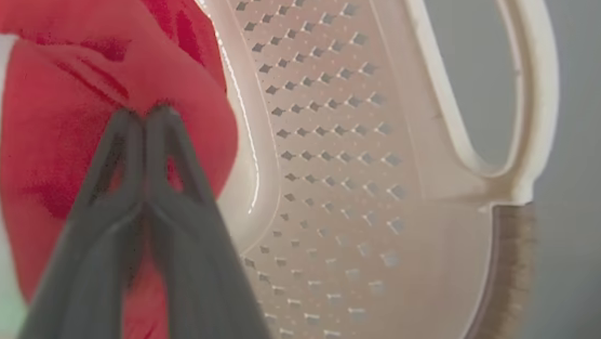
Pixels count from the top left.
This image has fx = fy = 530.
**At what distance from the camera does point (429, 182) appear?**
23.6 cm.

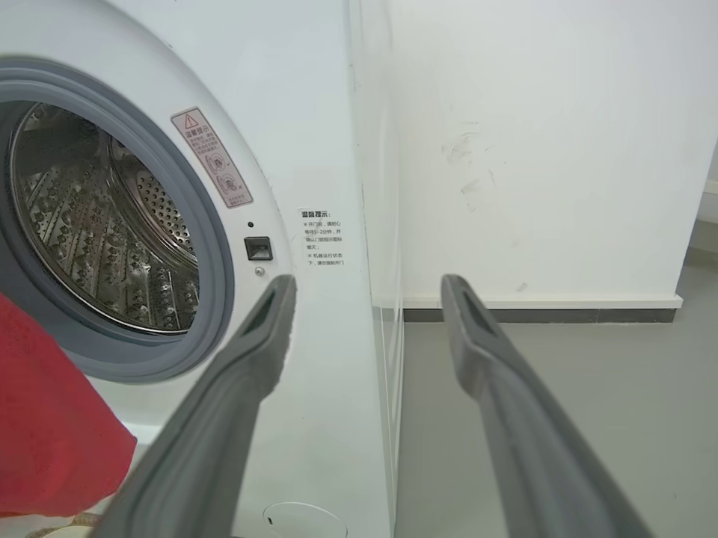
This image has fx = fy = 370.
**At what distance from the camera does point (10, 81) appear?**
29.4 cm.

